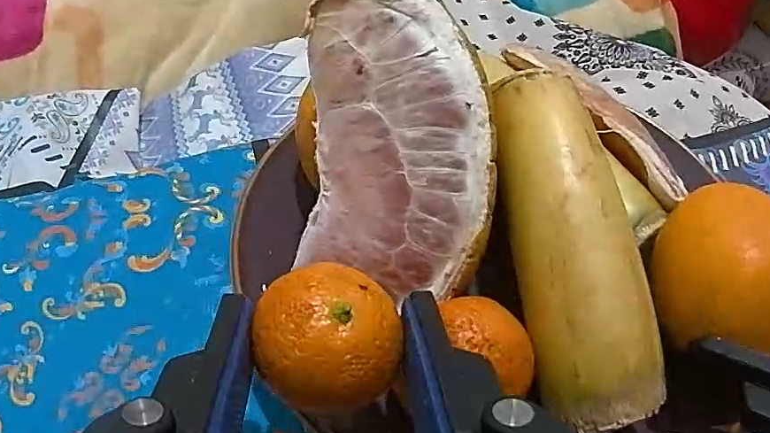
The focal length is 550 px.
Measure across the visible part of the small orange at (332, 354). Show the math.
True size ~ 3.2 cm
Endpoints: (303, 267), (351, 411)
Size in pixels = sqrt((351 - 303)**2 + (411 - 267)**2) = 152 px
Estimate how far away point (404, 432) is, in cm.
12.6
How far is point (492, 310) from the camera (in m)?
0.13
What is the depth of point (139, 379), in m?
0.15
